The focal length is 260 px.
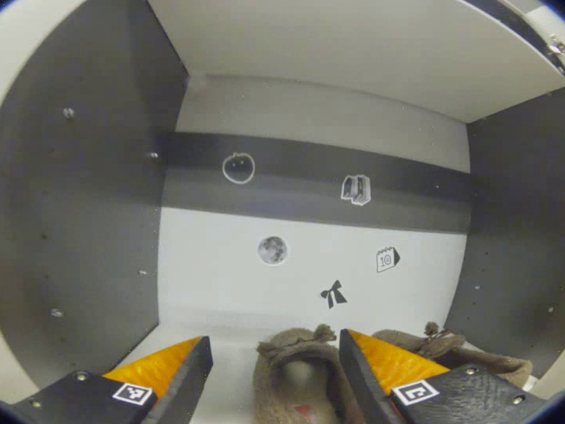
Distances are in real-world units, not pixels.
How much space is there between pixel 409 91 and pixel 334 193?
0.757 feet

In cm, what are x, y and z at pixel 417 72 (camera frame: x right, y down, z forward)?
(19.3, -22.3, 26.7)

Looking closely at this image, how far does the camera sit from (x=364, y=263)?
13.91 inches

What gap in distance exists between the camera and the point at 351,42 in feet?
0.757

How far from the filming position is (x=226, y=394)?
8.18 inches

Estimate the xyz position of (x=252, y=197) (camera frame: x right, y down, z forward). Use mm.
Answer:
(-40, -21, 328)

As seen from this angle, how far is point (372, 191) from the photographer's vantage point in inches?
13.82

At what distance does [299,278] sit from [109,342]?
0.864ft

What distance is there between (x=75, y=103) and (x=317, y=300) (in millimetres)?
385

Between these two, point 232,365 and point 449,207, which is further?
point 449,207

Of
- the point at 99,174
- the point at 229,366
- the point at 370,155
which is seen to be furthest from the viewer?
the point at 370,155

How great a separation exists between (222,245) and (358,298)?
0.222 m

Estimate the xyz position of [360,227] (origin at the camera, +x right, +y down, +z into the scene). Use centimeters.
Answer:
(11.2, 2.6, 35.1)

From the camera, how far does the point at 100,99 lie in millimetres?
147

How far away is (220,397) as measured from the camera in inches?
7.87

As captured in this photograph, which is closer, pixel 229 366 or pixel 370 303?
pixel 229 366

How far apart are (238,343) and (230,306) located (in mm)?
71

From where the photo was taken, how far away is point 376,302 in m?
0.356

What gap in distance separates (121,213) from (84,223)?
0.200ft

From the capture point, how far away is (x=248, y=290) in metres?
0.333

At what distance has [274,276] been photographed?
337mm

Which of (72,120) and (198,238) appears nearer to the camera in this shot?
(72,120)

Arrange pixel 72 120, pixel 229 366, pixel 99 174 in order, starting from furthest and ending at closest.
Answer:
pixel 229 366, pixel 99 174, pixel 72 120
